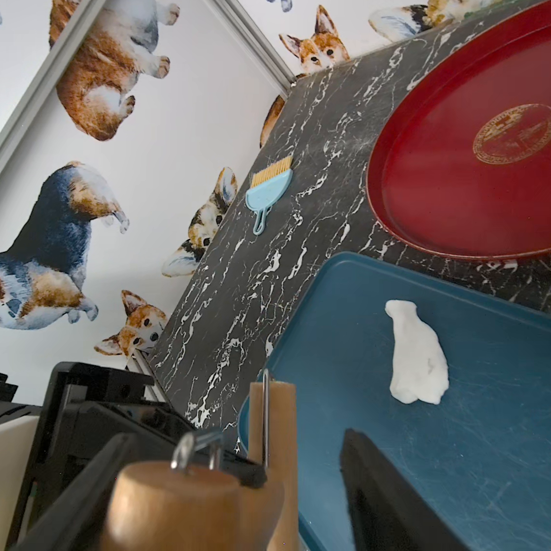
If someone crossed the dough over to the gripper's opposite side, would it move right or left as seen by the camera? left
If the dough were pushed directly toward the centre of the photo, which way would it move in the image, right or left? left
